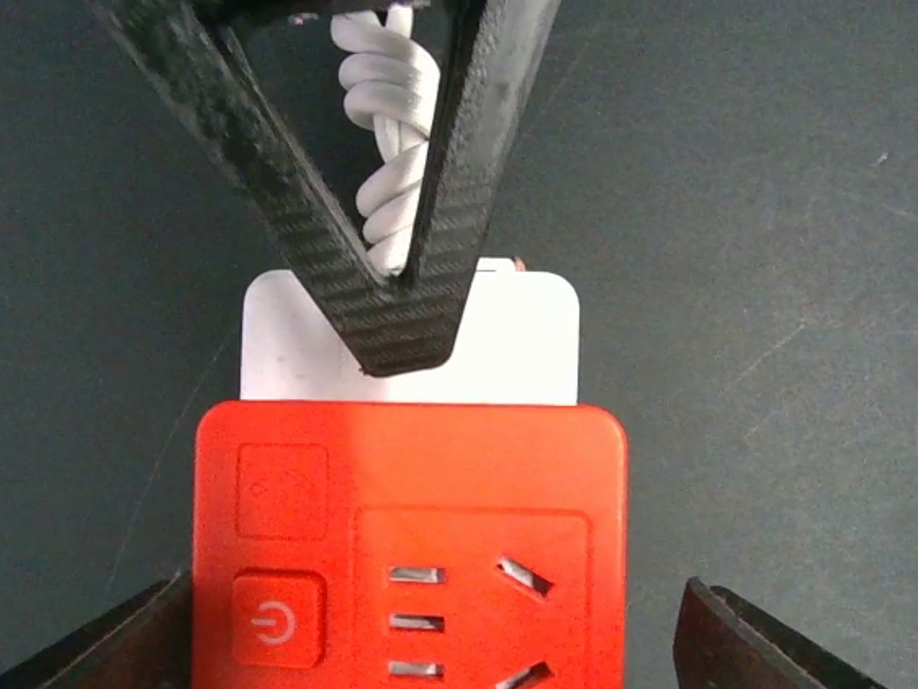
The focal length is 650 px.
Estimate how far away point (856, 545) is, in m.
0.16
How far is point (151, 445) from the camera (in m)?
0.18
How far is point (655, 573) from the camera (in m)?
0.17
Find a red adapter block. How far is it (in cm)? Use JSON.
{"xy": [409, 565], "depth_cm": 8.6}
